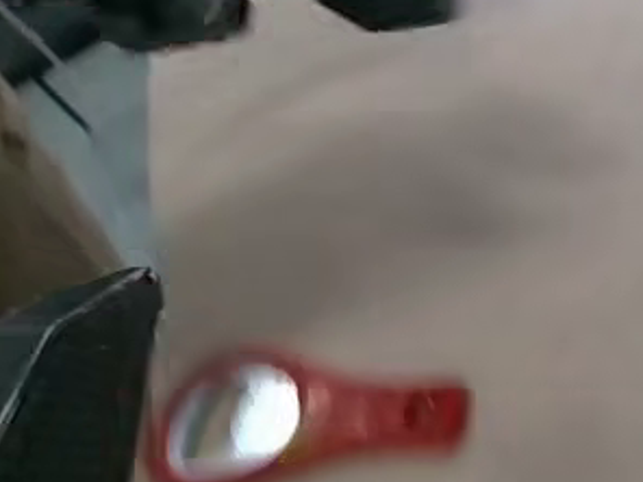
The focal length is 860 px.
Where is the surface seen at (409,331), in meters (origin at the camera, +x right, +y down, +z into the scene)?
(0.023, 0.024, 0.227)

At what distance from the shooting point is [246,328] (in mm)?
257

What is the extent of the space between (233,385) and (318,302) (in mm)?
33

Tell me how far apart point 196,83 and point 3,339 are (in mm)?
317

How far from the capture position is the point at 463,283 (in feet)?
0.755

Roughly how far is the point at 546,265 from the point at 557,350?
2.8 centimetres

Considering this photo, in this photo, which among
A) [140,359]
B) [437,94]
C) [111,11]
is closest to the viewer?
[140,359]

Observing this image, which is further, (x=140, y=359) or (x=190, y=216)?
(x=190, y=216)

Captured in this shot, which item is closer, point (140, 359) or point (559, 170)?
point (140, 359)

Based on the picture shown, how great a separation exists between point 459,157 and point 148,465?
0.422 feet

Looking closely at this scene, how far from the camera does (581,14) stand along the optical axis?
28.8cm

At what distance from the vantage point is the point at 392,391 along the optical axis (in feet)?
0.704

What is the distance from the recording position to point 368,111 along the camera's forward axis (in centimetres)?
30.6

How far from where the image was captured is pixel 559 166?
24.3cm

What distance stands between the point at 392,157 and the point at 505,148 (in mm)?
40

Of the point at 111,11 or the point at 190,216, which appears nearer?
the point at 111,11

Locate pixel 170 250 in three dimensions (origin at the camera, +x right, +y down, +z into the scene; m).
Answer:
(-0.053, 0.003, 0.304)

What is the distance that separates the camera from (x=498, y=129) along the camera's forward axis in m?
0.266

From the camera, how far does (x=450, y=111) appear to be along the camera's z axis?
0.284 m

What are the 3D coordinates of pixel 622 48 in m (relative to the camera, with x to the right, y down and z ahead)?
(0.096, -0.061, 0.266)

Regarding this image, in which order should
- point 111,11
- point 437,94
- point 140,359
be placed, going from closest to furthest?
point 140,359
point 111,11
point 437,94

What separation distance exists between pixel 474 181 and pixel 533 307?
5.5 cm

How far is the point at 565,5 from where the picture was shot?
29.5 cm
